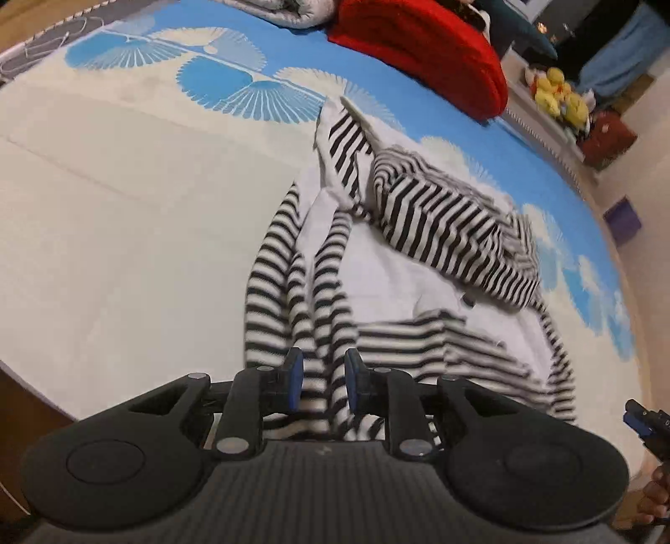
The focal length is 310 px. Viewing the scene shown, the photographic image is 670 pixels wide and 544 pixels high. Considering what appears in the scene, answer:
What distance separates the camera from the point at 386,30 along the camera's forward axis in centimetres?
63.2

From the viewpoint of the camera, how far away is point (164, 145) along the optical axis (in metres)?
0.31

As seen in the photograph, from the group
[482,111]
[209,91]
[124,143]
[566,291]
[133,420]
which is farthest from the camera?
[482,111]

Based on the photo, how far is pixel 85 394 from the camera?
178 mm

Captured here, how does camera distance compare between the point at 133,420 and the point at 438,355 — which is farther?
the point at 438,355

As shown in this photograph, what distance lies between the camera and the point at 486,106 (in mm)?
750

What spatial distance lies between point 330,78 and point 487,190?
39.8 centimetres

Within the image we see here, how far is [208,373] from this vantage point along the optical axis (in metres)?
0.23

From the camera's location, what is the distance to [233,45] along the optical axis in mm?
486

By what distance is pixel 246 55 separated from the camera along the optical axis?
1.580ft

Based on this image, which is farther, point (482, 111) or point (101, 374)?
point (482, 111)

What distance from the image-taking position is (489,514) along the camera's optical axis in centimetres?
3.8

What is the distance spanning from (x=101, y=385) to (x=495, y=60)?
111.1 centimetres

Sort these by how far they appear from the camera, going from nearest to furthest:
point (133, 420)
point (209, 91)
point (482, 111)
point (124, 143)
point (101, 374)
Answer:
point (133, 420) → point (101, 374) → point (124, 143) → point (209, 91) → point (482, 111)

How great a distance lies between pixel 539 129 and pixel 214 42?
4.864 feet

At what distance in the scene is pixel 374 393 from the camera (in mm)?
100

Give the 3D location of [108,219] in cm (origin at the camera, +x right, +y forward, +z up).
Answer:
(-21.5, 24.9, 6.1)

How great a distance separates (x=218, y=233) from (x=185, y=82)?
30.3 centimetres

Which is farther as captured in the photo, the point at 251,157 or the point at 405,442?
the point at 251,157

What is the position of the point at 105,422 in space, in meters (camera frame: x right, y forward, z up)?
(-0.055, 0.057, -0.035)

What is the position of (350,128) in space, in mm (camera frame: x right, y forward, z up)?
(36, 440, 236)

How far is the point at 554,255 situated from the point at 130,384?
831mm

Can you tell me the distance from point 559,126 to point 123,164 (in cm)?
178.8
